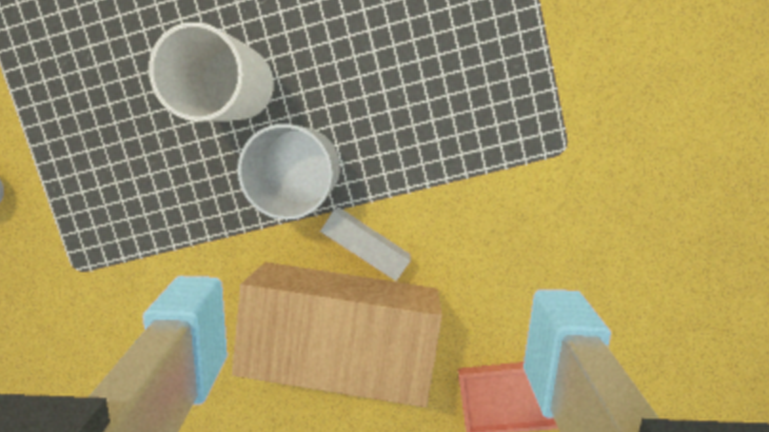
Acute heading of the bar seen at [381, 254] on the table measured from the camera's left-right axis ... 33 deg
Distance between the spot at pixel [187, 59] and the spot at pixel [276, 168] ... 10.7 centimeters
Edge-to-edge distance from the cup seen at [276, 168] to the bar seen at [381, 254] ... 1.2 centimeters
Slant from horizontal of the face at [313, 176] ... 0 deg
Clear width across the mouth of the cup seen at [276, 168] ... 6.6 centimeters
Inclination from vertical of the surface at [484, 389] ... 90 deg
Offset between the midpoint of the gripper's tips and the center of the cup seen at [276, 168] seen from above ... 8.6 centimeters
